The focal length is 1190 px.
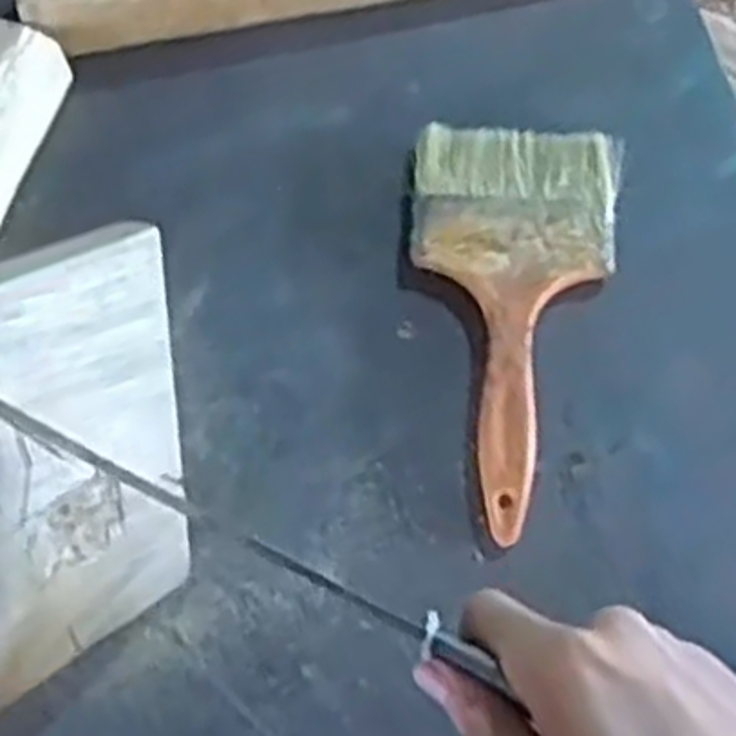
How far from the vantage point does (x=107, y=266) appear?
0.42 meters

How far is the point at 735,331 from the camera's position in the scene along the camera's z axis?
0.53m

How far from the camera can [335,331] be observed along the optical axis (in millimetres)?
533

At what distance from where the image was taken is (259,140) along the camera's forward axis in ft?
1.86

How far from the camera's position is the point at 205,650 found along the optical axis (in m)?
0.48

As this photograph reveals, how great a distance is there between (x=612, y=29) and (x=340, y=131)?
0.492 ft

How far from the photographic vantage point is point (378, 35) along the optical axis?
596 millimetres

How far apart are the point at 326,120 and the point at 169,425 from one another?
18.9 cm

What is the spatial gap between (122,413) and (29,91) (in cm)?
20.0

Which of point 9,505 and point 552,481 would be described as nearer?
point 9,505

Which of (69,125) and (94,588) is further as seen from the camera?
(69,125)

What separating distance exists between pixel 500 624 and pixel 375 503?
0.371 ft

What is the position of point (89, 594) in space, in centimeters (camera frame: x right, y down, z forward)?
(-10.1, 8.1, 44.3)

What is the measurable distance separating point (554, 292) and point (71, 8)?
266 mm

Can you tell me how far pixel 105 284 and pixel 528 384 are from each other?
18.8 centimetres

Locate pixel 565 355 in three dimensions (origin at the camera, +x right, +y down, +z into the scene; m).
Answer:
(0.086, -0.006, 0.522)

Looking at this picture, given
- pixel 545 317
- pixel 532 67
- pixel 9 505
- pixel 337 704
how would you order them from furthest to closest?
pixel 532 67
pixel 545 317
pixel 337 704
pixel 9 505

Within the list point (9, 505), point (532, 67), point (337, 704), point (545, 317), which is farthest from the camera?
point (532, 67)

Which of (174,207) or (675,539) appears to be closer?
(675,539)

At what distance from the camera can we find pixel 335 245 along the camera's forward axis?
1.790 ft

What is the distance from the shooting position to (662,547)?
494 mm

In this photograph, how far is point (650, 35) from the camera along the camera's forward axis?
58.4cm

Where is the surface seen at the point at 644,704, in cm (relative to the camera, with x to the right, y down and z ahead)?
(8.2, 9.9, 37.0)
